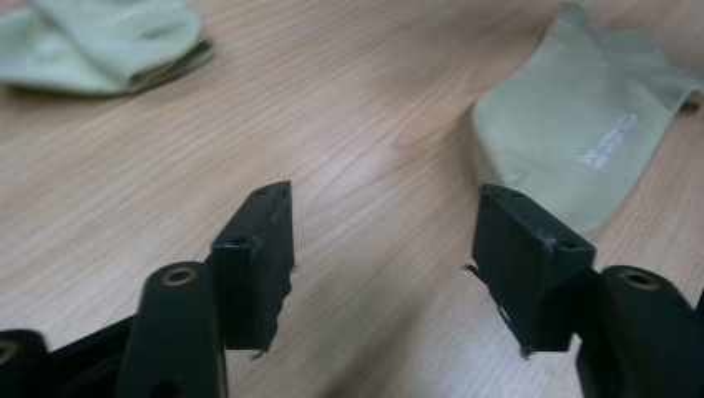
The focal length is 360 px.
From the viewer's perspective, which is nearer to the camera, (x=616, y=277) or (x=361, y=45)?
(x=616, y=277)

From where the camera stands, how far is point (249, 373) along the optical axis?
0.346 ft

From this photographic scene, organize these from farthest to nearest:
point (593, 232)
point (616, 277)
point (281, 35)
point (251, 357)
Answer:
point (281, 35)
point (593, 232)
point (251, 357)
point (616, 277)

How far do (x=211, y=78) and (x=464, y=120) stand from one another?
12.2 cm

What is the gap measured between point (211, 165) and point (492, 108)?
0.441 ft

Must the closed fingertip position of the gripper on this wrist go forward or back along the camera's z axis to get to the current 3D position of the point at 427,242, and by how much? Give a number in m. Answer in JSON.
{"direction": "forward", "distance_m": 0.022}

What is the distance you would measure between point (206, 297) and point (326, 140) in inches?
4.18

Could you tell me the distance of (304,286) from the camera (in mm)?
122

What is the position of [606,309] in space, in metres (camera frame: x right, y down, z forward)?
(0.044, 0.019, 0.062)

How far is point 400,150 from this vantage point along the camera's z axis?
0.159 m

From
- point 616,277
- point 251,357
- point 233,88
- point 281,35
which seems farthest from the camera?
point 281,35

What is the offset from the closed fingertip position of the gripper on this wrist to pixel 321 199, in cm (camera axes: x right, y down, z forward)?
(-2.2, -0.7, 2.7)

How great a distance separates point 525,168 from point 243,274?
0.136m

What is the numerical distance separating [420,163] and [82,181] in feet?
0.435

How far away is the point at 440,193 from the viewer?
0.149 meters

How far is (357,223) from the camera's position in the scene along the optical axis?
0.450 ft

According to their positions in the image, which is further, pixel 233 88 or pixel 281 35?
pixel 281 35

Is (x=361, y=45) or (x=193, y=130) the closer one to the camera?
(x=193, y=130)

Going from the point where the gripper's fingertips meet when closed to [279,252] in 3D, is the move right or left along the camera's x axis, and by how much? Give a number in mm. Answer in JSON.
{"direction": "left", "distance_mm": 26}

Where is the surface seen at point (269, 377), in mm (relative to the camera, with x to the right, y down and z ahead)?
(-24, 52, 106)

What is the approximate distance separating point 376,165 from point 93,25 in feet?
0.466

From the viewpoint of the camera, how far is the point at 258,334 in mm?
72

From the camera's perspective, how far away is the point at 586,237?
0.478 ft

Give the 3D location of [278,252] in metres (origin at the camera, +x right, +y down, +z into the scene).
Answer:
(-0.017, 0.012, 0.082)

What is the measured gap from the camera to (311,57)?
0.186 m

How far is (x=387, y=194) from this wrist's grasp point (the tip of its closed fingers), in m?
0.034

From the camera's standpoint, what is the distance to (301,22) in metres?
0.201
